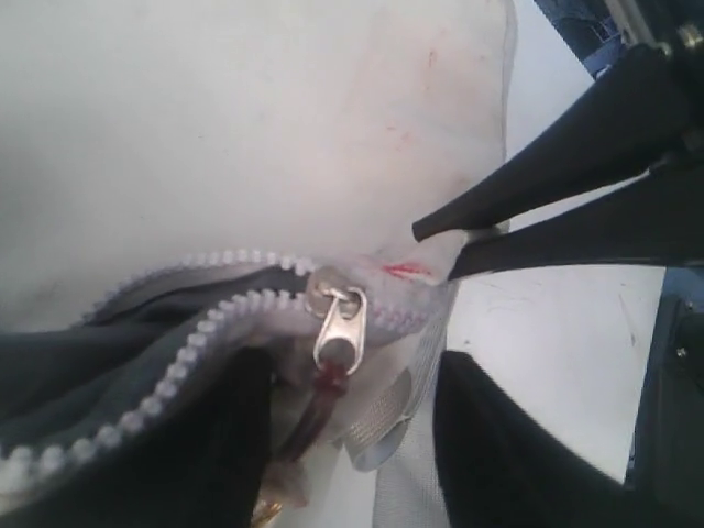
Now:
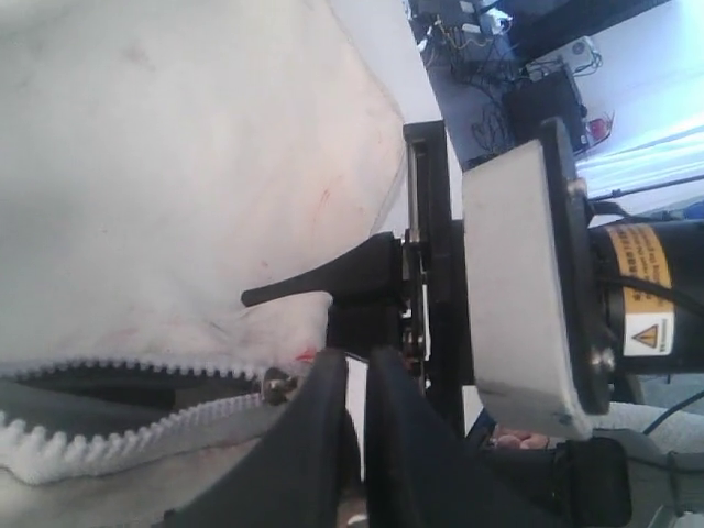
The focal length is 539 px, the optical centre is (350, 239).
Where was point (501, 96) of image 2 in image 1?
out of view
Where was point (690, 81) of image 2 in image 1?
out of view
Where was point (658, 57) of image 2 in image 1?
out of view
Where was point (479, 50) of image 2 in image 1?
out of view
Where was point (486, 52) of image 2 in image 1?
out of view
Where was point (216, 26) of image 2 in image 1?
out of view
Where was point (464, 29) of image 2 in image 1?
out of view
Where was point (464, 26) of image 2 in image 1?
out of view
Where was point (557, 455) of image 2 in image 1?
out of view
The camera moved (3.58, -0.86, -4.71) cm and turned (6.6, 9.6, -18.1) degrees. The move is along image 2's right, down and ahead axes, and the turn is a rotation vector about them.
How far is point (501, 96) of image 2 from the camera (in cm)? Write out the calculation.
Same point in image 1: out of view, so can't triangulate
Estimated depth ~ 361.6 cm
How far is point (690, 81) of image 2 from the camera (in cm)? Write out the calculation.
Same point in image 1: out of view, so can't triangulate
Estimated depth ~ 341.8 cm
